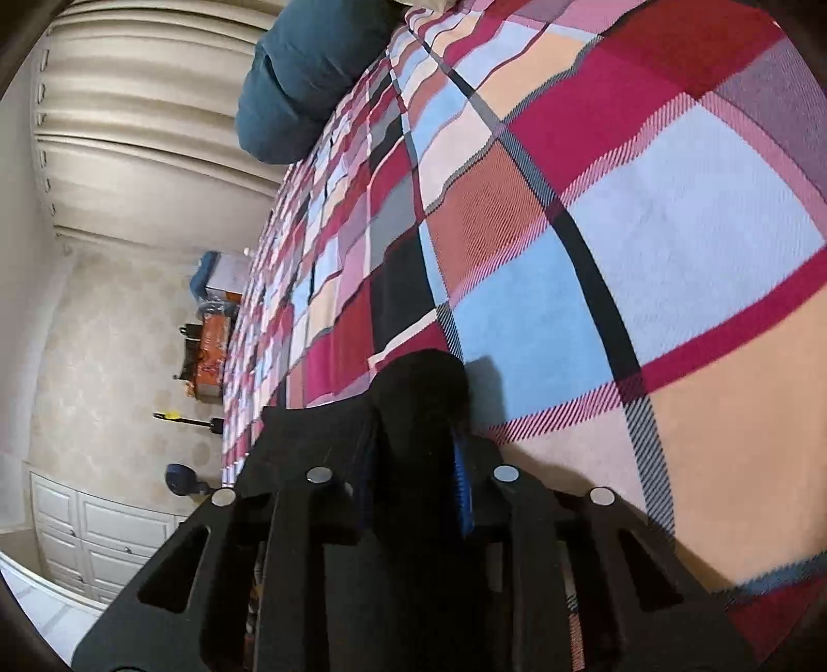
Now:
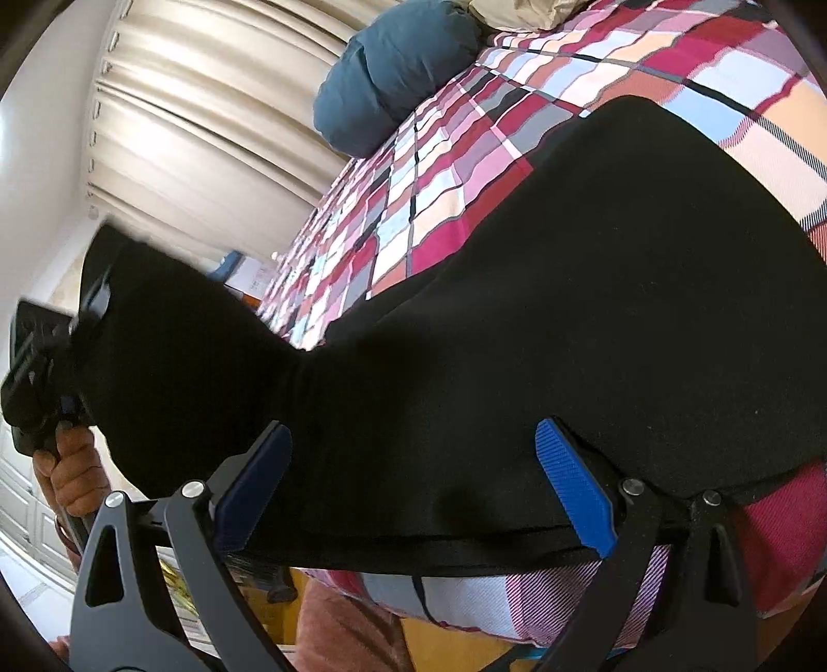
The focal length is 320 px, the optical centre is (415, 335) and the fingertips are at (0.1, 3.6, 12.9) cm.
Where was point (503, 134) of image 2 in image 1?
[370, 210]
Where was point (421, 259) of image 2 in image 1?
[309, 373]
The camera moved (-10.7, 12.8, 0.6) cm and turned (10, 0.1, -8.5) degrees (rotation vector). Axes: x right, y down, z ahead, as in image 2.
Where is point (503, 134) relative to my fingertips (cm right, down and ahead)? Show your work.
Match in image 1: (370, 210)
Lens distortion: too large to triangulate
Depth ≈ 25.0 cm
Right of the camera ≈ 8.3 cm
Down from the camera ≈ -19.0 cm
Offset = (right, down, depth) - fingertips = (8.3, -19.0, 25.0) - (0.1, 3.6, 12.9) = (8.2, -22.6, 12.1) cm
Between the fingers? no
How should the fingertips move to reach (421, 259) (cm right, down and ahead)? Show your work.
Match in image 1: (309, 373)
Lens distortion: small
Without the rotation = (309, 373) rotated by (-10, -0.1, 8.5) degrees = (296, 414)
Parallax in y = 414 - 259 = 155 px
Pixels from centre = 414 - 335 = 79 px
Depth = (focal length × move down - pixels from centre × move ahead) / parallax = (320 × 12.8 - 79 × 0.6) / 155 = (4096 - 47.4) / 155 = 4048.6 / 155 = 26.1 cm
Right of the camera = (x - centre x) × depth / focal length = (421 - 415) × 26.1 / 320 = 0.5 cm
Down from the camera = (y - centre y) × depth / focal length = (259 - 335) × 26.1 / 320 = -6.2 cm
Offset = (right, down, depth) - fingertips = (0.5, -6.2, 26.1) - (0.1, 3.6, 12.9) = (0.4, -9.8, 13.2) cm
Between the fingers? no
